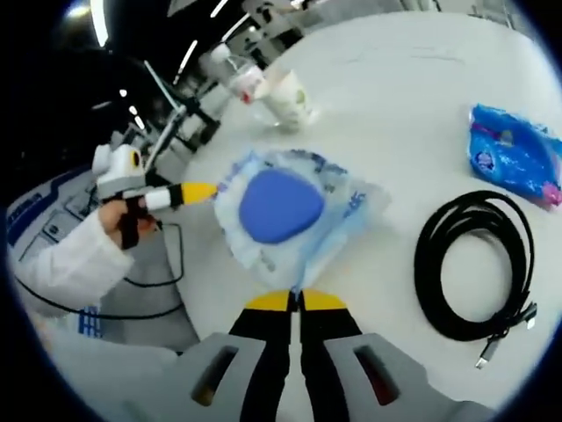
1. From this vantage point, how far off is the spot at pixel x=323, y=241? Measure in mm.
133 mm.
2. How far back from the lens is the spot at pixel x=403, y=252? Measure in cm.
11.8 cm.
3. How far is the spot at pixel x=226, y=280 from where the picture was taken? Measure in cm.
21.4 cm.
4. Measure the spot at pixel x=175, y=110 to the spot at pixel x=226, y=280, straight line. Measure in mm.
577 mm.
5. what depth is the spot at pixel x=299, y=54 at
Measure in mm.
517 mm.
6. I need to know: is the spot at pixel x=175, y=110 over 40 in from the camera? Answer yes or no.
No.
